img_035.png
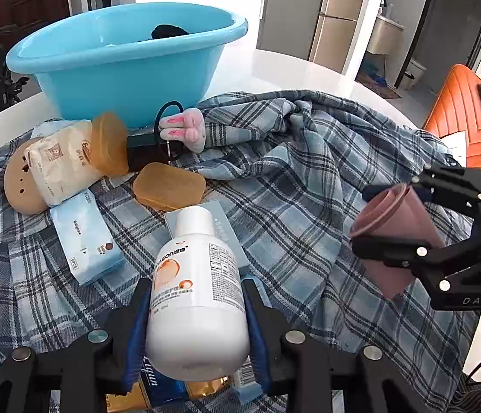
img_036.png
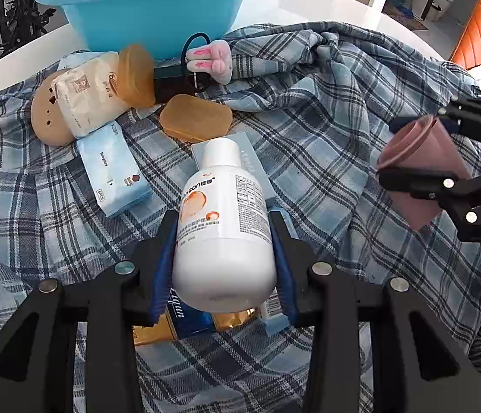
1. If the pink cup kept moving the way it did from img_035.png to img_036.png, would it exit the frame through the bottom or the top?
The top
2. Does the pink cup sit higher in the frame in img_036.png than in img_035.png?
Yes
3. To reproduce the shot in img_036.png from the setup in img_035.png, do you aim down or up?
Down
